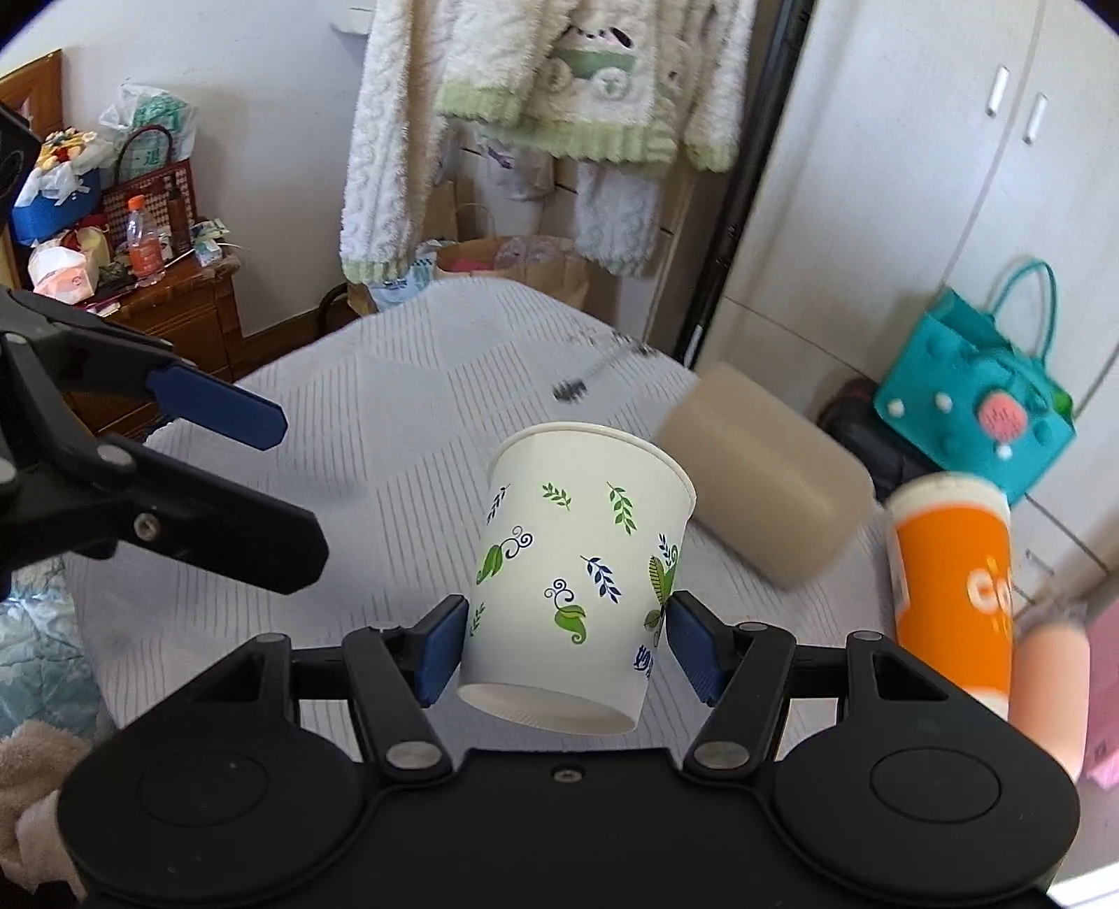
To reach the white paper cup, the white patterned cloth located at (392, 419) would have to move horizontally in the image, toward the right.
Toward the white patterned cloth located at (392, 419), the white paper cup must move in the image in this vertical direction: up.
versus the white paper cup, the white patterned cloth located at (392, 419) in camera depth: farther
